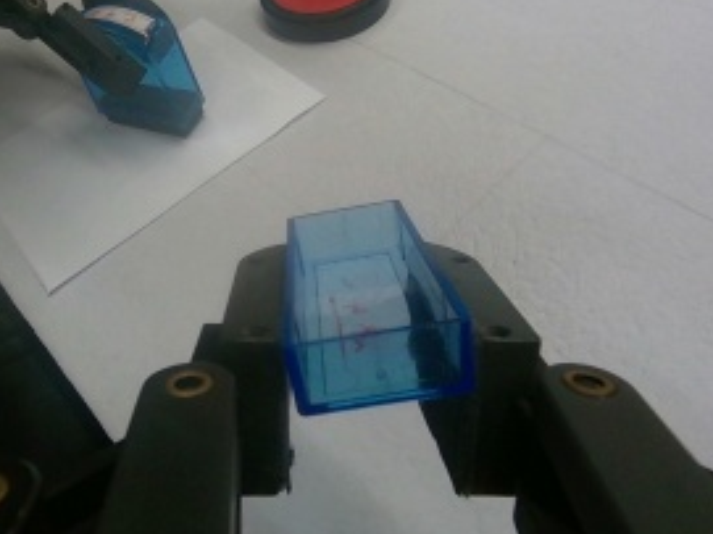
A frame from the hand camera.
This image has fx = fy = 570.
nearest to cam (pixel (151, 432)|the stamp near (169, 82)) = pixel (151, 432)
distance pixel (17, 432) to the stamp near (169, 82) (centimetres) = 15.4
further back: pixel (17, 432) or pixel (414, 132) = pixel (414, 132)
pixel (693, 138) vs pixel (280, 330) nearer = pixel (280, 330)
